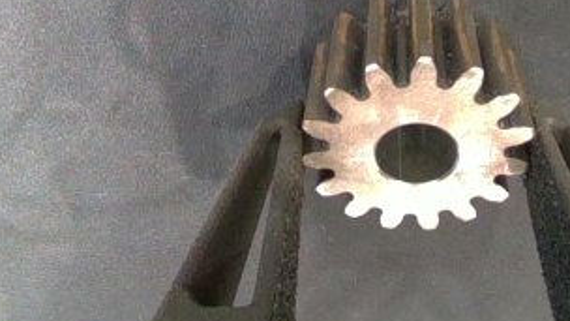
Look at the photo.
Between the gear seen at <415, 147> and the spot at pixel <79, 278>, the distance is 127mm.
With the gear seen at <415, 147> set to zero depth, the spot at pixel <201, 179> sits at 44mm.
Comparing the spot at pixel <509, 4> and the spot at pixel <21, 166>, the more distant object is the spot at pixel <21, 166>.
Between the spot at pixel <239, 25> and the spot at pixel <377, 213>, the lens is nearest to the spot at pixel <239, 25>.
Taking depth into account, the spot at pixel <509, 4> and the spot at pixel <21, 166> are 127mm apart.
Measured in 3D, the distance from the spot at pixel <377, 213> to the spot at pixel <282, 305> is 80mm.
